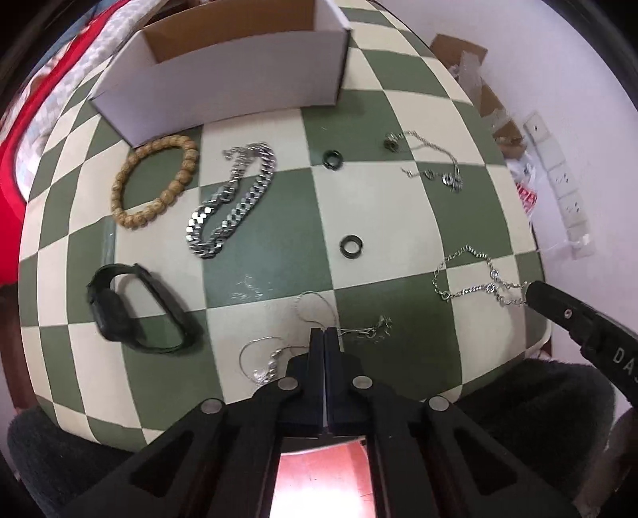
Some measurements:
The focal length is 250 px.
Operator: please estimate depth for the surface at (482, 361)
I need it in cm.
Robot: ~13.8 centimeters
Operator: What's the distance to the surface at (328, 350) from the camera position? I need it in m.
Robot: ~0.100 meters
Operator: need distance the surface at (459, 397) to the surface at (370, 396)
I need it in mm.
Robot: ~111 millimeters
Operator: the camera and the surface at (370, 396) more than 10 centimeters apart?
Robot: no
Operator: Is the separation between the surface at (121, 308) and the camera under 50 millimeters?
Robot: no
